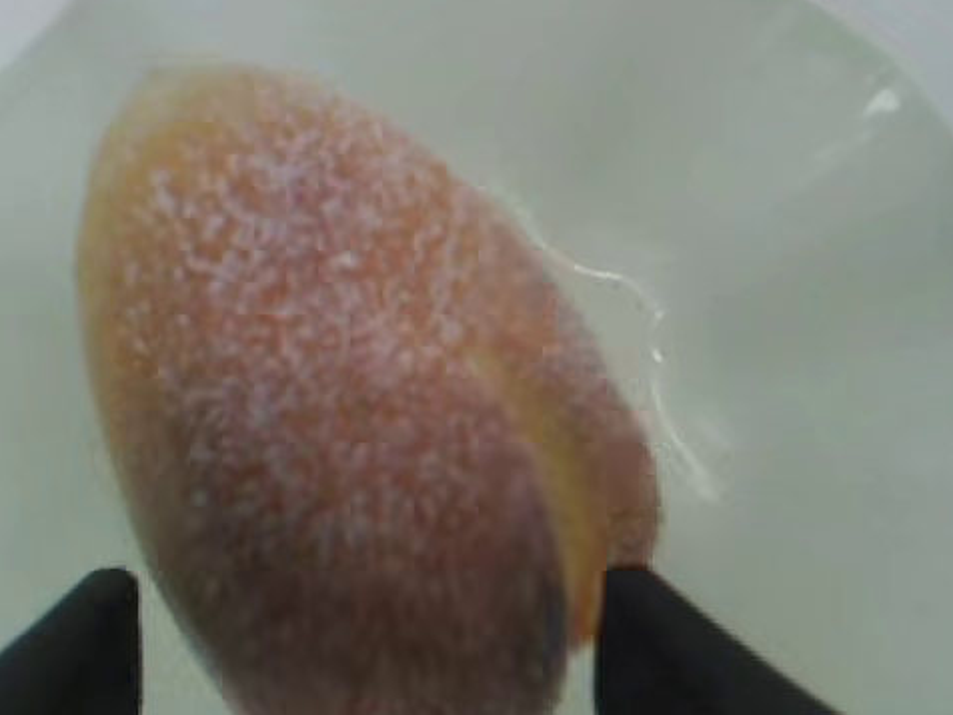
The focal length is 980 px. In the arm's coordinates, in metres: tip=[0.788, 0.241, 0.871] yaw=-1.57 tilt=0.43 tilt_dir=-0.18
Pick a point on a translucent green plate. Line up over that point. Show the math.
Translucent green plate: pixel (791, 231)
Where the gripper would land: (370, 636)
Offset right in the picture ≈ 0.091 m
Offset up in the picture ≈ 0.065 m
Picture right, in the arm's axes = (cos(yaw), sin(yaw)) = (cos(-1.57), sin(-1.57)) = (0.001, -1.000)
Picture up, in the arm's axes = (-sin(yaw), cos(yaw)) = (1.000, 0.001)
Move = offset right * picture right + offset up * picture up = 0.091 * (0.001, -1.000) + 0.065 * (1.000, 0.001) = (0.065, -0.091) m
Target = tip + move = (0.788, 0.241) + (0.065, -0.091) = (0.853, 0.150) m
Length of the move = sqrt(0.065^2 + (-0.091)^2) = 0.112 m
Lined up before moving (within 0.02 m)? 0.112 >= 0.02, so no
